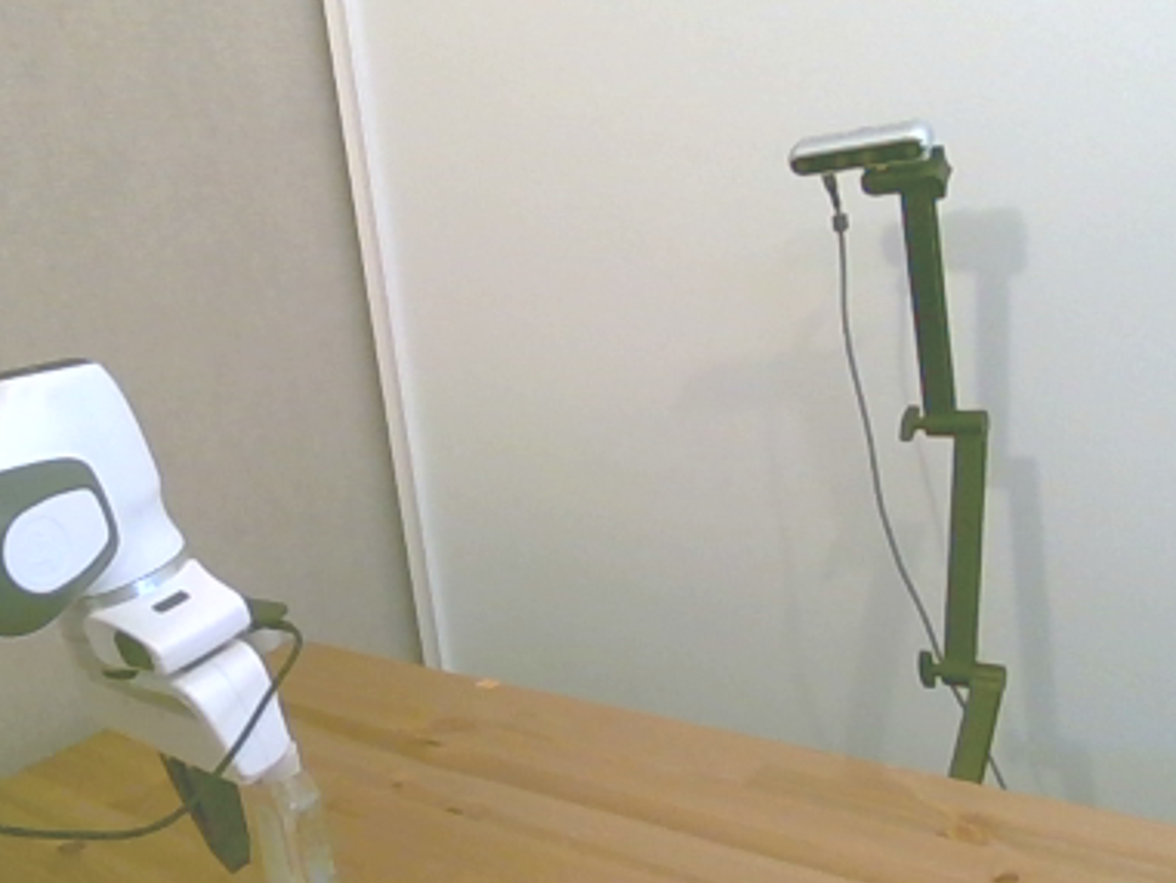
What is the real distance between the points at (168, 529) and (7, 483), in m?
0.121
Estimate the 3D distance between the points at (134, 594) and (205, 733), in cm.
9.0
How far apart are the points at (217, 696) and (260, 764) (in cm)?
4.9
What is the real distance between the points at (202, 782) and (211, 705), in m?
0.109
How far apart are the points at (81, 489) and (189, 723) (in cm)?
16.0
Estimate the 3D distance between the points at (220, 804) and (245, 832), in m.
0.033
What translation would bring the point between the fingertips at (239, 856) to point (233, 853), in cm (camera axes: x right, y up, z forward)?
-0.1, 0.6, -1.4
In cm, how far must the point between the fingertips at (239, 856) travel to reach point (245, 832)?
2.3
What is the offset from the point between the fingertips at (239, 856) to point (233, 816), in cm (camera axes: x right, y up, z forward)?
0.0, 3.2, -2.1
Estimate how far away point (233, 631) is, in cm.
70.0
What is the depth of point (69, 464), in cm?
65.7
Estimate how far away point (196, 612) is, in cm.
69.8
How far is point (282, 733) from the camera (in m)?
0.710
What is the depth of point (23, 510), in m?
0.619
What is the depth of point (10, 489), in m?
0.622
